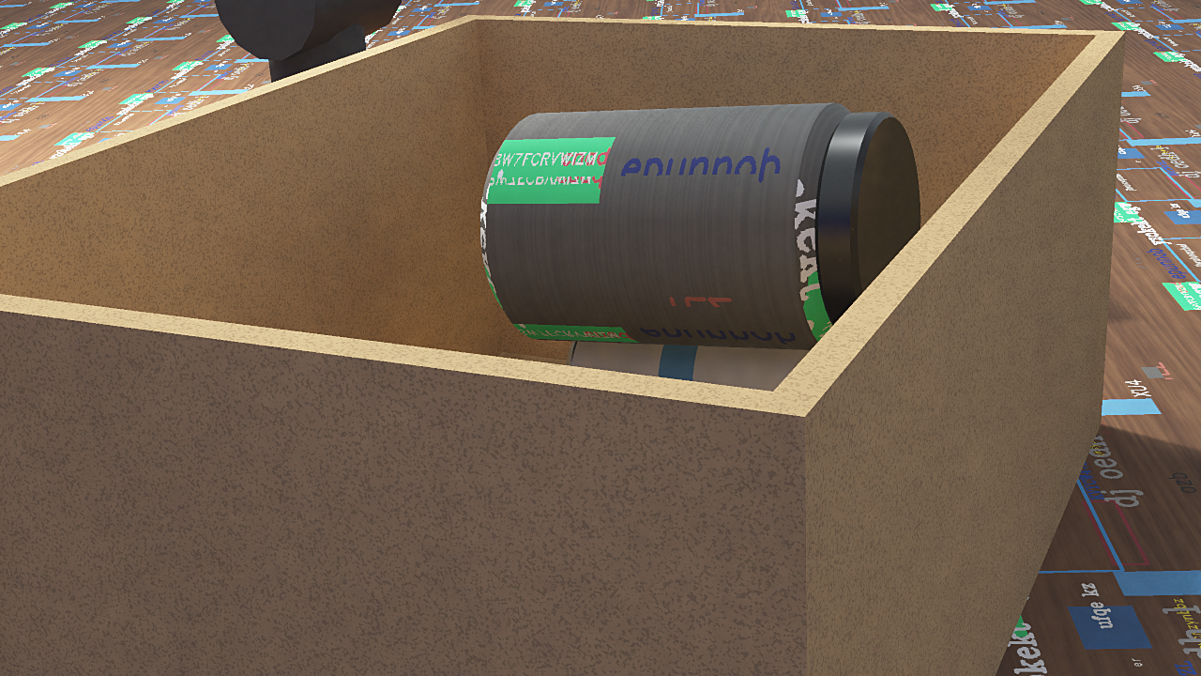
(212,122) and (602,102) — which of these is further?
(602,102)

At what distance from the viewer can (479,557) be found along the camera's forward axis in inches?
13.47

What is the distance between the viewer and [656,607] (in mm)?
326

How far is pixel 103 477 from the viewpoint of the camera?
384mm

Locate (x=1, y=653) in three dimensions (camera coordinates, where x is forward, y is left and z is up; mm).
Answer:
(425, 160, -84)

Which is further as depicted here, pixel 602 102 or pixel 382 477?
pixel 602 102

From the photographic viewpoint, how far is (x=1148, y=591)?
55.9 cm

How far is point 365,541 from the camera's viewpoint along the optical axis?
1.164 feet

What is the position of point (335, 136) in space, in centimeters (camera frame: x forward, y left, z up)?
(65.2, 10.8, 8.2)

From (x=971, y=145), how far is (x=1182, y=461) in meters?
0.156

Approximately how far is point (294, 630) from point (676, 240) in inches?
8.96

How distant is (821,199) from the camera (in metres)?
0.532

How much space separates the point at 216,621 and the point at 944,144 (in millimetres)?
399

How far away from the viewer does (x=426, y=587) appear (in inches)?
13.84

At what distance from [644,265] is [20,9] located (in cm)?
172.9

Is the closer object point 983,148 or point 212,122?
point 212,122

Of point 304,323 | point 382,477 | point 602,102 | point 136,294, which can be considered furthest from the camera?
point 602,102

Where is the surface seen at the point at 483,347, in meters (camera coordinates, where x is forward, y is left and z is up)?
(0.785, 0.058, -0.005)

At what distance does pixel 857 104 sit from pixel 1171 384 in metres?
0.199

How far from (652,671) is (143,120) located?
1155 millimetres

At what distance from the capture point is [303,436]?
35.2cm

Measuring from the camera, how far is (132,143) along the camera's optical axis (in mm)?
544

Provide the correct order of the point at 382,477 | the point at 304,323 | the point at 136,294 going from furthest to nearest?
1. the point at 304,323
2. the point at 136,294
3. the point at 382,477
